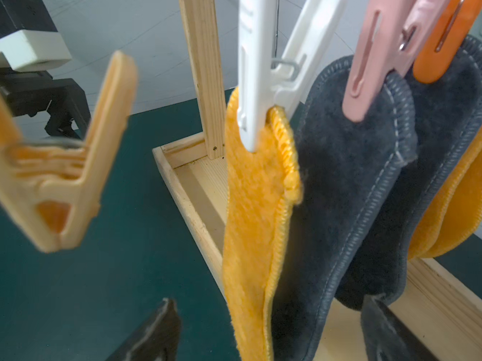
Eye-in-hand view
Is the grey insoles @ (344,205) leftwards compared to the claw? No.
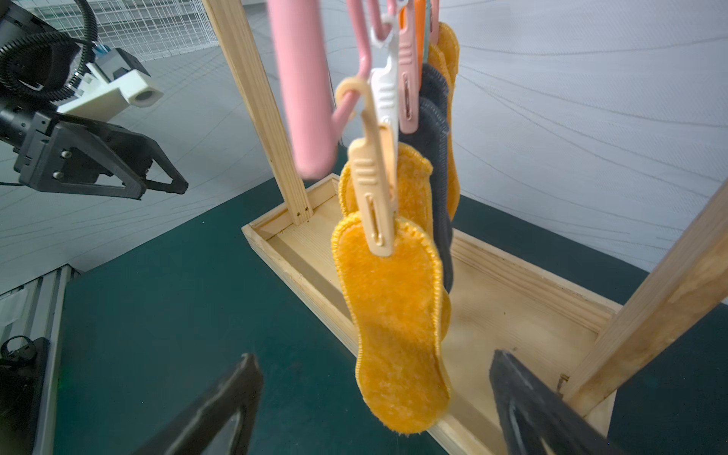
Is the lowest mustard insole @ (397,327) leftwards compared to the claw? No.
